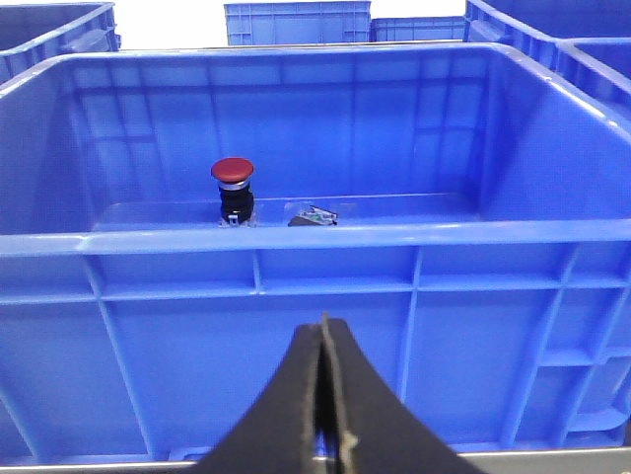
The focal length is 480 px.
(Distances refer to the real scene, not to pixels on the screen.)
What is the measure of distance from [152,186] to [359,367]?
1.574 ft

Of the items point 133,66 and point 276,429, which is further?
point 133,66

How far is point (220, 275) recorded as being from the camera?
0.684 feet

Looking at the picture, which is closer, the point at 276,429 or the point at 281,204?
the point at 276,429

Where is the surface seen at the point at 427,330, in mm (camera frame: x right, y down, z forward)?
(54, 49, 229)

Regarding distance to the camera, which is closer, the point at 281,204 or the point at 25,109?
the point at 25,109

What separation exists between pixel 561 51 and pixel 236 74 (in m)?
0.299

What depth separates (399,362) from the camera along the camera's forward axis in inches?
9.48

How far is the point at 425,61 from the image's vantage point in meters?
0.463

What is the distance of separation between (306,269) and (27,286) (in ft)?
0.387

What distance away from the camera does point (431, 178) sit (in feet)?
1.744

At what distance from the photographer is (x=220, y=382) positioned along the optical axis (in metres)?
0.248

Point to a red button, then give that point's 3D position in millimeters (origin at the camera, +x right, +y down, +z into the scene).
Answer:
(234, 171), at (-71, -50, 442)

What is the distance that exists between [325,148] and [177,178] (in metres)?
0.162

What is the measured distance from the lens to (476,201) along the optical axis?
20.27 inches

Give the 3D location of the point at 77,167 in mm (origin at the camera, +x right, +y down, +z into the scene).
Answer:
(-227, -56, 473)

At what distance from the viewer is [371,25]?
5.117 feet

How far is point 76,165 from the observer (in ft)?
1.552
